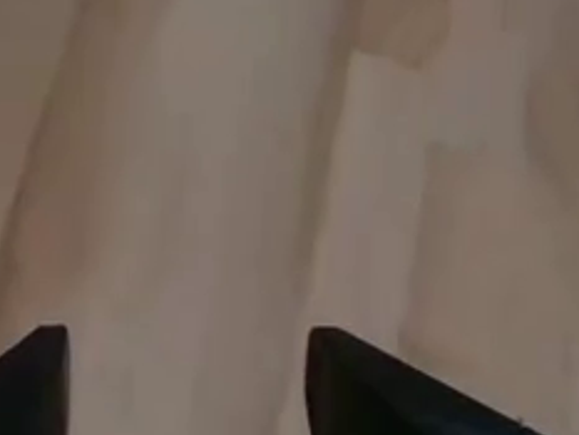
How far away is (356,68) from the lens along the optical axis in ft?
1.371

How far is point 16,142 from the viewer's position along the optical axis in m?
0.353

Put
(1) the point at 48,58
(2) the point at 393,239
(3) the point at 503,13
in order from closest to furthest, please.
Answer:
1. (1) the point at 48,58
2. (2) the point at 393,239
3. (3) the point at 503,13

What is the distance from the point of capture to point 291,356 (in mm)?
367

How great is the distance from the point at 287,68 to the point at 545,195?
0.467 feet

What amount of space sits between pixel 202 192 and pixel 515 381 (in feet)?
0.554

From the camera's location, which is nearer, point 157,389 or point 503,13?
point 157,389

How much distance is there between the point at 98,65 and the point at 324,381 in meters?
0.305

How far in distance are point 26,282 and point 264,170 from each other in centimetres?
12.4

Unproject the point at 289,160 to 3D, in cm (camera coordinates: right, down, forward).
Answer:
(-0.1, -2.7, 39.3)

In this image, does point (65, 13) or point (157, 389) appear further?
point (65, 13)

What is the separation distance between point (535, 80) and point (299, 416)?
21.6cm

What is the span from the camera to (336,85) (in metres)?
0.412

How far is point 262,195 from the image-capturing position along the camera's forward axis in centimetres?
38.4

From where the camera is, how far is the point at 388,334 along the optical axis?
384mm

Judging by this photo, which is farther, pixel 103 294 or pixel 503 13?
pixel 503 13

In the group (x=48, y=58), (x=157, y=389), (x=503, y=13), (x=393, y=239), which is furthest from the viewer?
(x=503, y=13)

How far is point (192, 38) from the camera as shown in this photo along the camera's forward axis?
39.5 cm

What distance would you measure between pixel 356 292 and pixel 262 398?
68 millimetres

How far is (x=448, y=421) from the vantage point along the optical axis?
0.081 meters

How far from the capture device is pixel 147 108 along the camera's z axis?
37.8 centimetres

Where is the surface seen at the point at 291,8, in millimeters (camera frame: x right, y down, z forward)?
(0, -105, 417)

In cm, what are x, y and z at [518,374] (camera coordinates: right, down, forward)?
(10.3, 7.3, 39.9)
